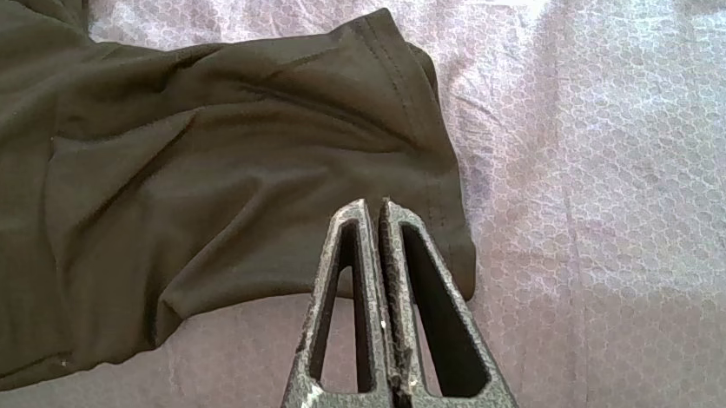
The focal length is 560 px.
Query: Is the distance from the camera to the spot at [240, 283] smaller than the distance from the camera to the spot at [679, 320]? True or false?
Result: true
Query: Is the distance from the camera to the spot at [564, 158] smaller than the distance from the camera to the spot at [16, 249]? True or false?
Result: false
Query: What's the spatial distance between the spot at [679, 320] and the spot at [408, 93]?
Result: 16.5 centimeters
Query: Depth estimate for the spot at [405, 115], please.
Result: 24.8 centimeters
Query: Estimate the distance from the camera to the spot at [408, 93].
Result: 24.9 centimeters
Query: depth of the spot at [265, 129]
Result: 25.8 centimeters
